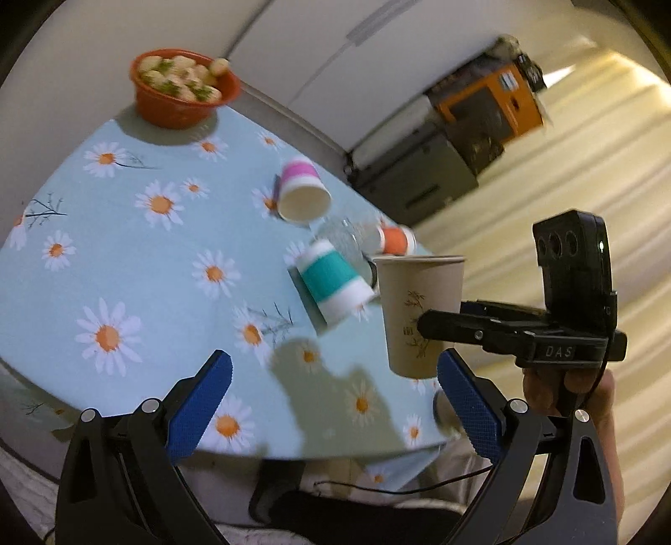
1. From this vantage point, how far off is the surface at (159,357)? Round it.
18 cm.
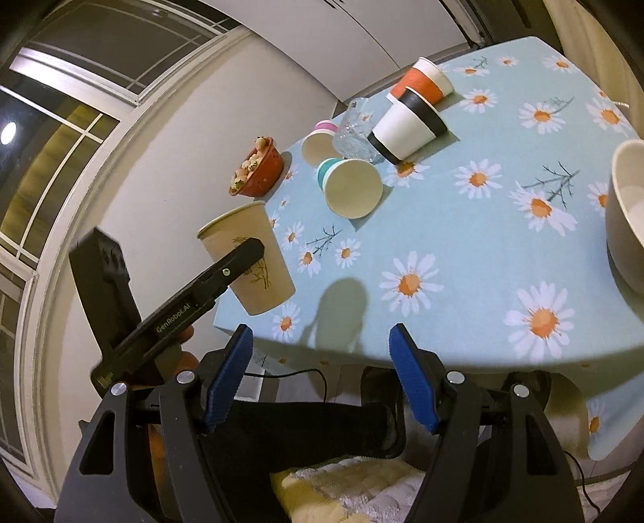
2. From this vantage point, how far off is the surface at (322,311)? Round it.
30 cm.
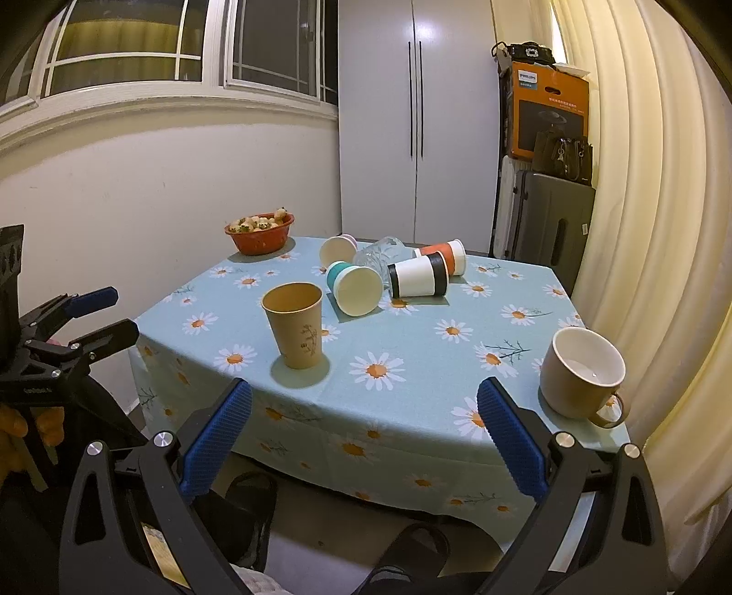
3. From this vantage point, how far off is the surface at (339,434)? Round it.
29 cm.
